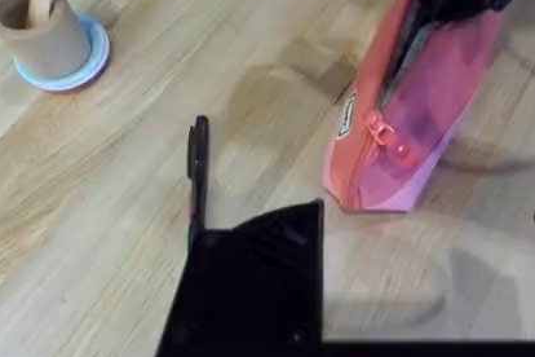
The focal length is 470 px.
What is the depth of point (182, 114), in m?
0.409
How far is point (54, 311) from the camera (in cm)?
35.3
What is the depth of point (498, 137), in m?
0.396
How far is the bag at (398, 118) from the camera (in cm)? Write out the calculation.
True size ≈ 14.7 cm
Edges: (354, 211), (443, 24)
Apparent size = √((443 - 354)² + (211 - 24)²) = 207 px
Depth = focal length · true size / apparent size = 470 · 14.7 / 207 = 33.4 cm
